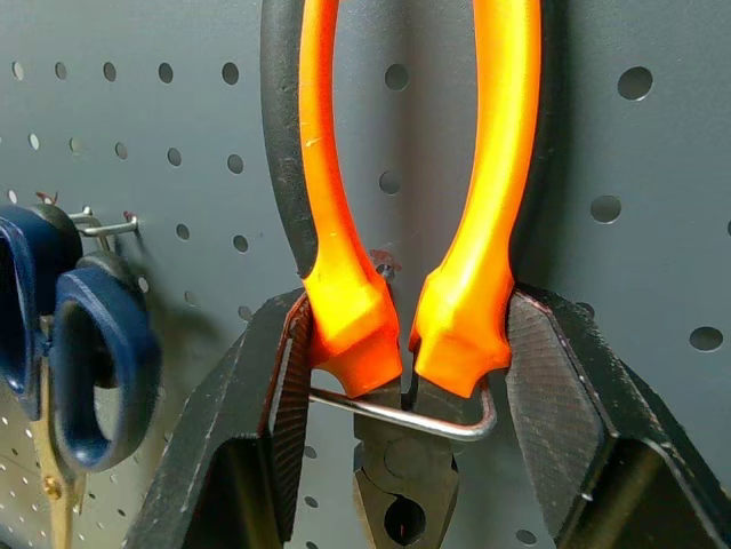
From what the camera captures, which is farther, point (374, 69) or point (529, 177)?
point (374, 69)

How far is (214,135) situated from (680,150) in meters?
0.118

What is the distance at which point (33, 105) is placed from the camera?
168 millimetres

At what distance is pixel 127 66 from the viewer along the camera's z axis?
0.141m

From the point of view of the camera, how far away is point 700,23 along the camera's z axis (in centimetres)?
8.2

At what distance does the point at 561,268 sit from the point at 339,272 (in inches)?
2.24

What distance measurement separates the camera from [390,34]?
0.106 metres

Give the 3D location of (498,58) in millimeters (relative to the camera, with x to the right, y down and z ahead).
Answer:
(23, -36, 75)

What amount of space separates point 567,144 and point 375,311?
5.6cm

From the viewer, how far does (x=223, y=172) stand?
0.452 feet

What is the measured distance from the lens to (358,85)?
0.371 feet

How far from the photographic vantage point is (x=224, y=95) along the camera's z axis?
129 millimetres

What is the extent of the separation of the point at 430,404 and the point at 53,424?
146 mm

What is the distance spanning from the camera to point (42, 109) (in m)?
0.166

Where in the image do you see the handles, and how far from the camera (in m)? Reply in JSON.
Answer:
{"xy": [344, 229], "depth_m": 0.080}

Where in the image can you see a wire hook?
(425, 420)

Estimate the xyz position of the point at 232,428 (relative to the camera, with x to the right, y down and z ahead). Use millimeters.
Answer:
(-17, 21, 61)

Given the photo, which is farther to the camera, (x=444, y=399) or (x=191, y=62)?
(x=191, y=62)

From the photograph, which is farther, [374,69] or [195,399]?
[374,69]
